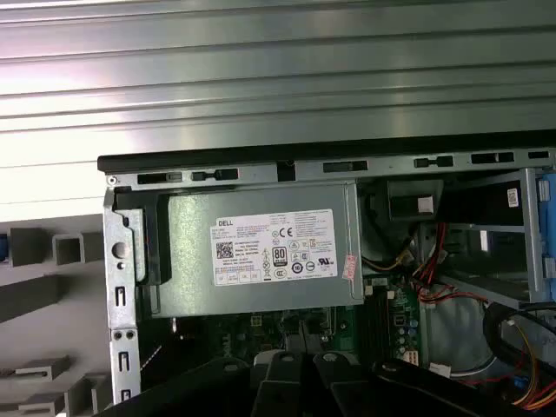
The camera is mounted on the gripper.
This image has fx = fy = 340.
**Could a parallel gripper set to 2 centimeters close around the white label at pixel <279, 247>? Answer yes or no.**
no

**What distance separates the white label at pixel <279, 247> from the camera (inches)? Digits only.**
8.5

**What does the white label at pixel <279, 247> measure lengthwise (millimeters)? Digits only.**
76

